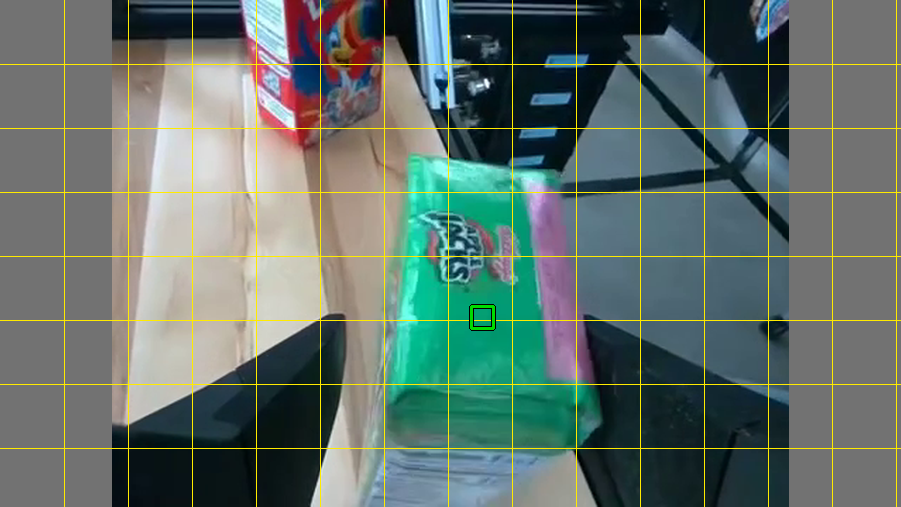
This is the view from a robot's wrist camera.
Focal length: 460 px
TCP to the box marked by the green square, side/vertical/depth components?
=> 0.2 cm to the right, 1.3 cm up, 1.4 cm back.
